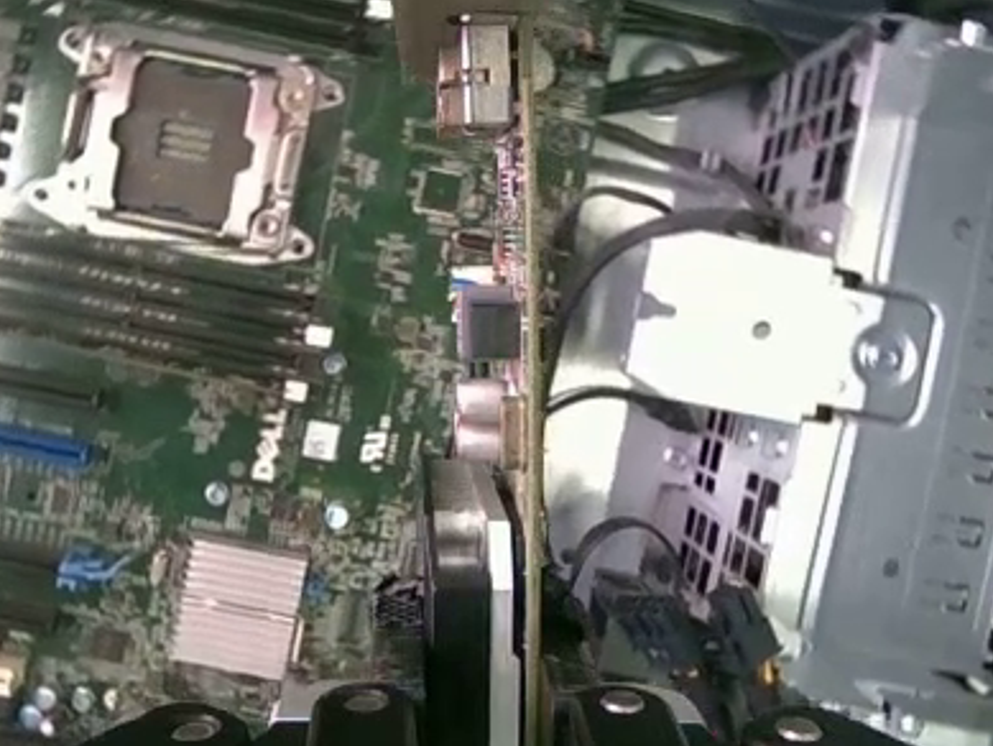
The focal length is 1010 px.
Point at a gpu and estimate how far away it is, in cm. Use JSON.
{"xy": [481, 596], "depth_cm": 13.1}
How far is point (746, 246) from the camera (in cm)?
28.4
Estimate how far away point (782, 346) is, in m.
0.286
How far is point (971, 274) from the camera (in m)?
0.287
